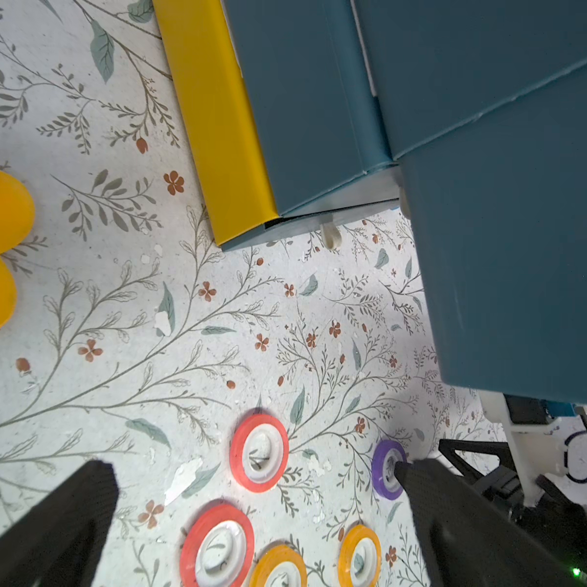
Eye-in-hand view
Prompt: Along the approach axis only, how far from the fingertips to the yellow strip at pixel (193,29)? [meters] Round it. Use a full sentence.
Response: Only counting the approach direction, the yellow strip at pixel (193,29) is forward of the fingertip plane by 0.20 m.

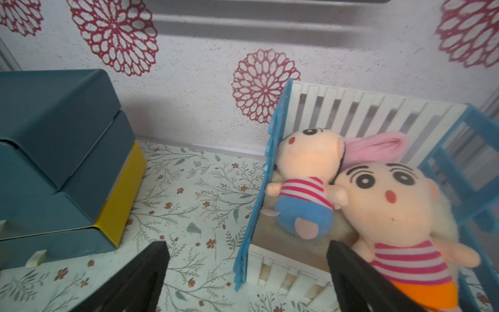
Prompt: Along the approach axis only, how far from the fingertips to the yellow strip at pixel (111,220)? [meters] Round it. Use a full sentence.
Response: Only counting the approach direction, the yellow strip at pixel (111,220) is forward of the fingertip plane by 0.15 m.

